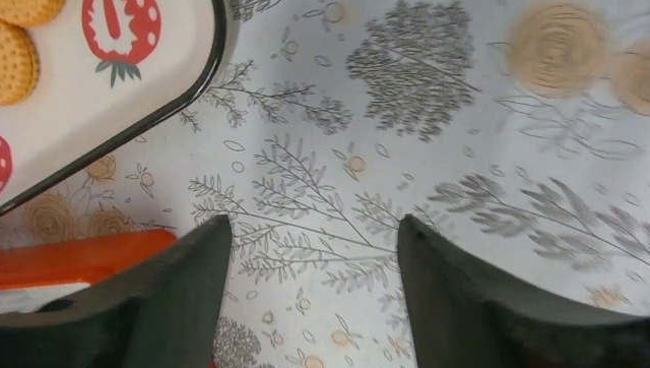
**Question:** Is the spot at (x=180, y=176) further away from the camera than the spot at (x=577, y=71)? Return a boolean.
**Answer:** true

**Question:** Find the distance between the spot at (x=180, y=176) and the spot at (x=242, y=41).
**Answer:** about 80 millimetres

**Question:** How far away from the viewer does the spot at (x=242, y=41) sit?
**Answer:** about 212 millimetres

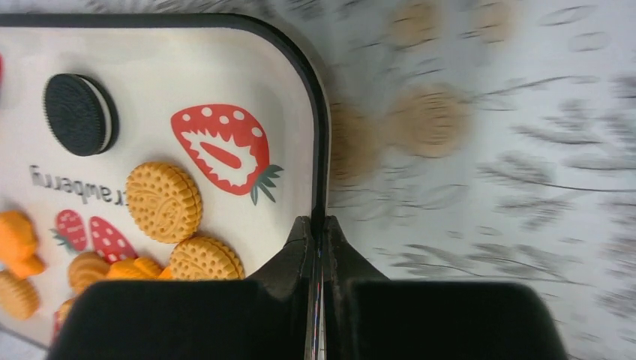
**Question:** Is the spot at (x=463, y=139) further away from the camera than the spot at (x=369, y=193)? Return a boolean.
**Answer:** false

**Question:** Find the distance between the spot at (x=463, y=139) and the spot at (x=103, y=214).
**Answer:** about 214 millimetres

**Question:** How far away from the viewer does the spot at (x=503, y=103) sit?
**Answer:** about 117 millimetres

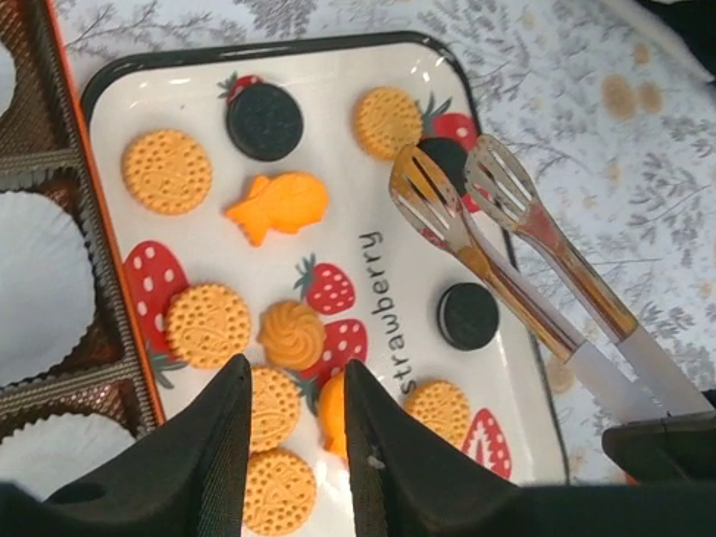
**Question:** Is the spot at (x=685, y=94) further away from the camera than the spot at (x=358, y=77)? Return a boolean.
**Answer:** true

**Question:** Find the distance between the spot at (x=685, y=94) and the spot at (x=305, y=321).
**Answer:** about 437 millimetres

**Question:** How far away from the viewer does the spot at (x=318, y=368) sit?
**Answer:** about 383 millimetres

